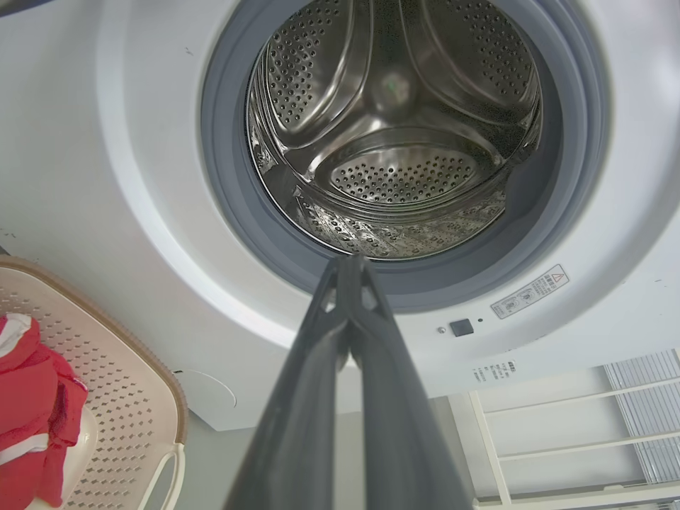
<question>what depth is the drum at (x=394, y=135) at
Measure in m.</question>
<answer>Close to 0.659 m.</answer>
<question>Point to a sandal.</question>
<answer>No sandal in view, so I can't say.</answer>
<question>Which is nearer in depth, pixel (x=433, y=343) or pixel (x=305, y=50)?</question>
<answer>Pretty sure it's pixel (x=433, y=343).</answer>
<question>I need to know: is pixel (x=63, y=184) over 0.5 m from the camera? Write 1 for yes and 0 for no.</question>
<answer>0</answer>
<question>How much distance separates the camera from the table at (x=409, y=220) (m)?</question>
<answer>No table in view, so I can't say.</answer>
